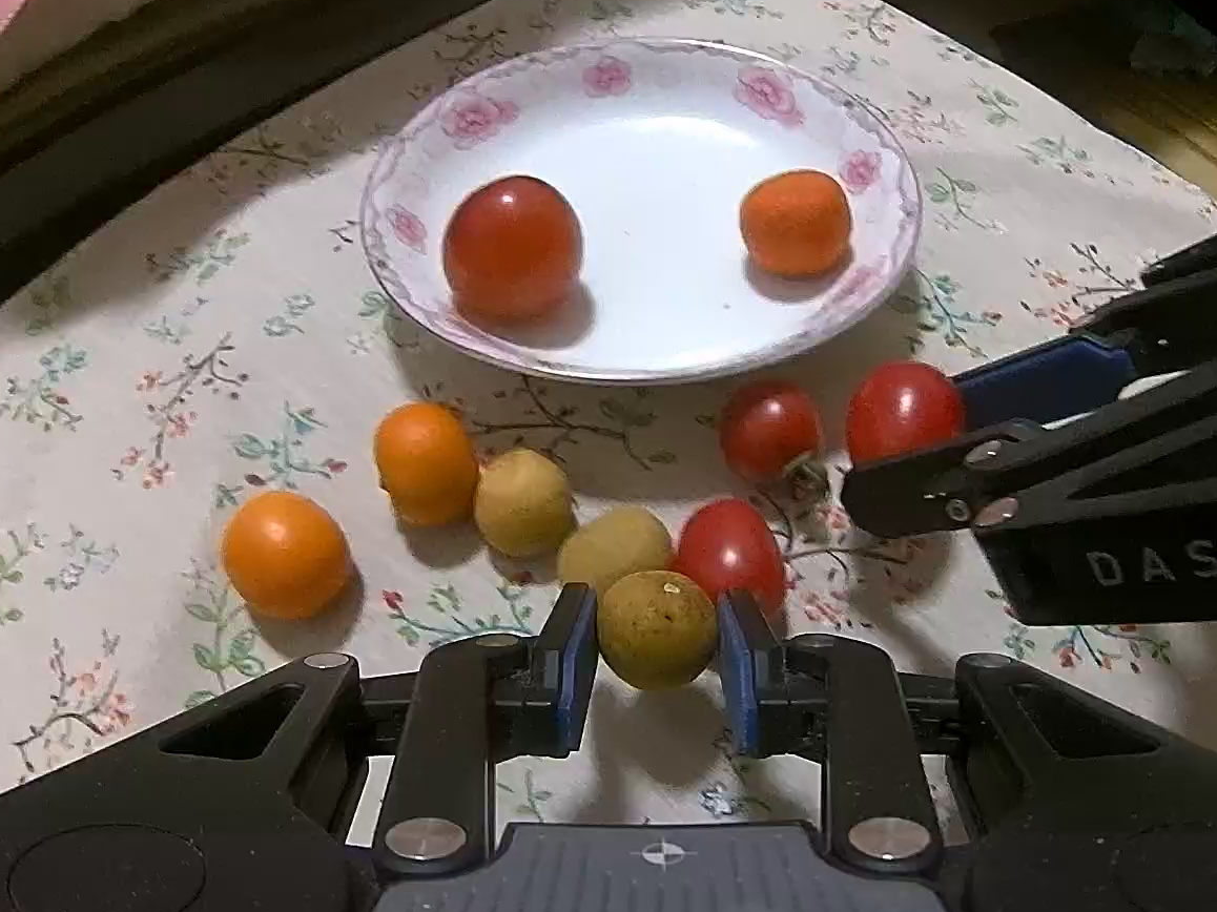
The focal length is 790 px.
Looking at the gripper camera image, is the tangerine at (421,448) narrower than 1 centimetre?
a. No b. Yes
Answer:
a
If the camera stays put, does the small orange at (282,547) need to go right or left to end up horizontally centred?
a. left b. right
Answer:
b
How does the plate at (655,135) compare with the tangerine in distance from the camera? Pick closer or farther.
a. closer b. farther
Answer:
b
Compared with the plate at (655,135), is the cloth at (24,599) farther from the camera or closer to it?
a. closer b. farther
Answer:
a
